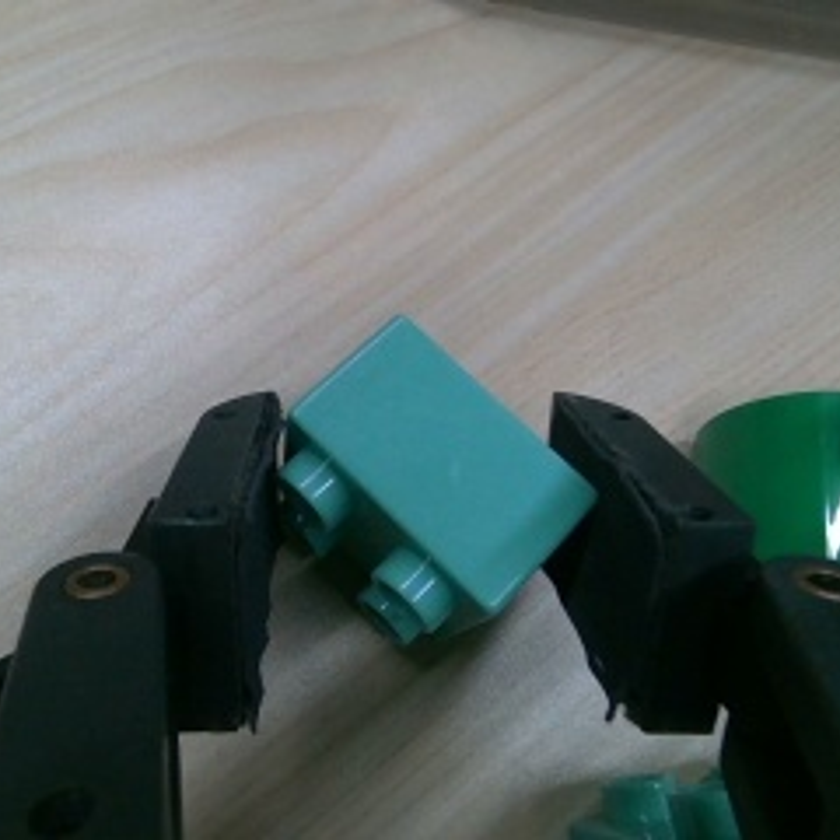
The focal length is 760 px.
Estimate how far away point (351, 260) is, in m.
0.131
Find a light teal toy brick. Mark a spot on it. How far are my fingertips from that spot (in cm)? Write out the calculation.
Where the fingertips would meet: at (414, 470), depth ≈ 11.4 cm
Light teal toy brick: at (428, 491), depth ≈ 8.1 cm
Forward = object depth − fingertip depth = 8.1 − 11.4 = -3.3 cm
Right of the fingertips ≈ -0.1 cm
Down from the fingertips ≈ 0.0 cm
Distance = √(forward² + right² + down²) = √((-3.3)² + (-0.1)² + 0.0²) = 3.3 cm
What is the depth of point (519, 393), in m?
0.127
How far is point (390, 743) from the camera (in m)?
0.104
